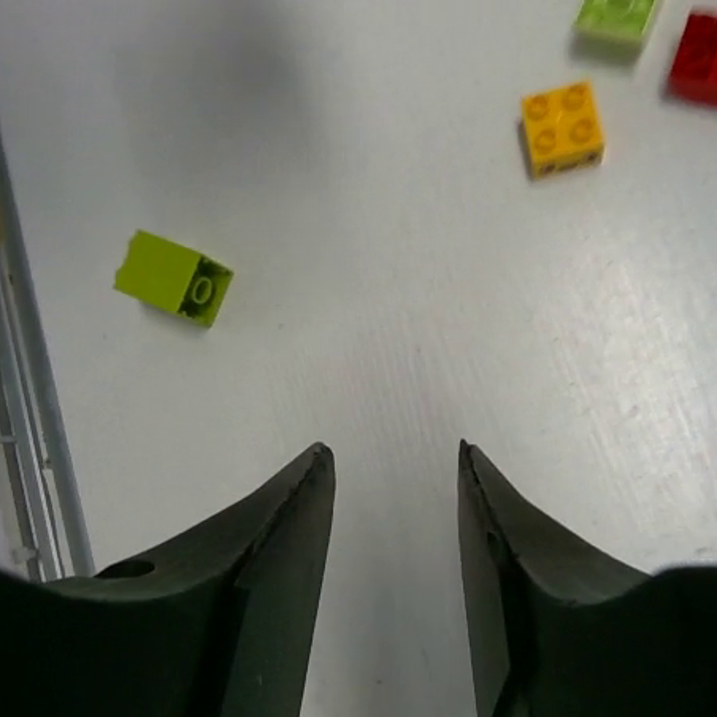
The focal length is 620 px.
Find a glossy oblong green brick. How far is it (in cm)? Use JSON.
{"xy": [164, 273], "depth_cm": 29.3}
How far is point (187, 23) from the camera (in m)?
0.344
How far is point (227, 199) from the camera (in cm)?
32.6
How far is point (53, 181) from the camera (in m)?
0.352
